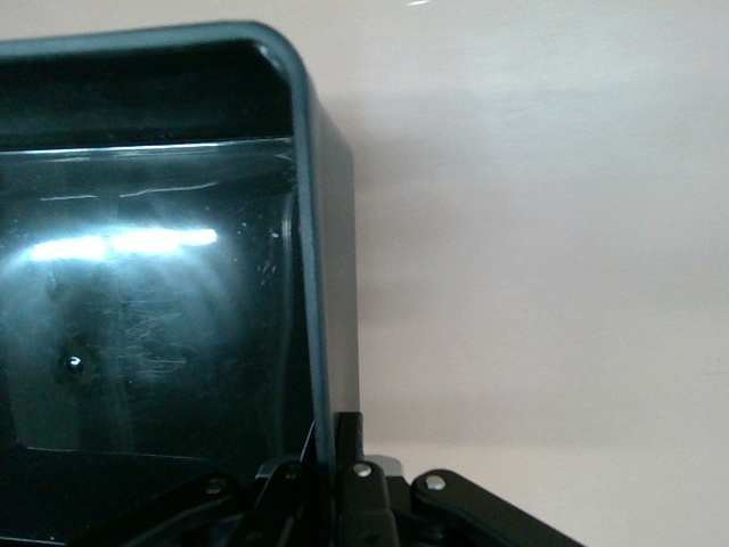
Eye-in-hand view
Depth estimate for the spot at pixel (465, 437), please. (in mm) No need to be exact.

~346 millimeters.

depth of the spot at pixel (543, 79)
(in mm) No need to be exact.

~265 millimeters.

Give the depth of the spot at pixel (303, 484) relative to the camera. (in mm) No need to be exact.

~112 millimeters.

